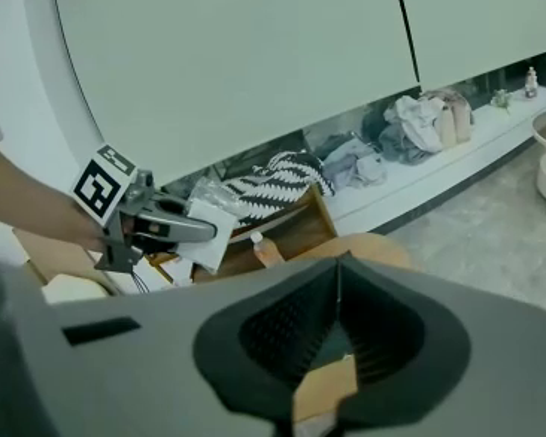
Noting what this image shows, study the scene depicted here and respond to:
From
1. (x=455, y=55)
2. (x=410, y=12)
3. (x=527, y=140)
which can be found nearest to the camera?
(x=410, y=12)

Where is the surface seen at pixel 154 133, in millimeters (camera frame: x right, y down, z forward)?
(-615, -385, 1089)

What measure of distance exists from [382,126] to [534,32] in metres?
1.582

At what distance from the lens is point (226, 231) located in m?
0.345

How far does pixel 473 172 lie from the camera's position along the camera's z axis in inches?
40.98

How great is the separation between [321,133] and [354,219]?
0.629m

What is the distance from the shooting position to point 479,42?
70.4cm

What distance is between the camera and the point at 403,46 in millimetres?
798

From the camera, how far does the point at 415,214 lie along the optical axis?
1194 mm

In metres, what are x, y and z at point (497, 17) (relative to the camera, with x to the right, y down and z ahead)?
(1.375, -1.220, 0.570)

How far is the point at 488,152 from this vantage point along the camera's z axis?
961 millimetres

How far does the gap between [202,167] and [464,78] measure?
1658mm

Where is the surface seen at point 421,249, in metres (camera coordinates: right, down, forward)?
(0.771, 0.212, 1.073)

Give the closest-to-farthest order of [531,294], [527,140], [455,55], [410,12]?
[531,294] → [410,12] → [455,55] → [527,140]

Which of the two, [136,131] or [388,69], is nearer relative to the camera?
[388,69]

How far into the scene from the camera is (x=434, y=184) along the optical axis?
3.518ft

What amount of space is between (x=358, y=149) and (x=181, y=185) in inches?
50.16

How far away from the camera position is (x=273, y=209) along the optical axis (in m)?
0.730

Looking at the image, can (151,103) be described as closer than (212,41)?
No

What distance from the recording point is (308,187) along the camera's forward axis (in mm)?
750

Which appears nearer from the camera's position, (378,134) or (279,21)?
(279,21)

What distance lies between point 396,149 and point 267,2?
1.033m

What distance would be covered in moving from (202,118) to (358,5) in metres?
0.952
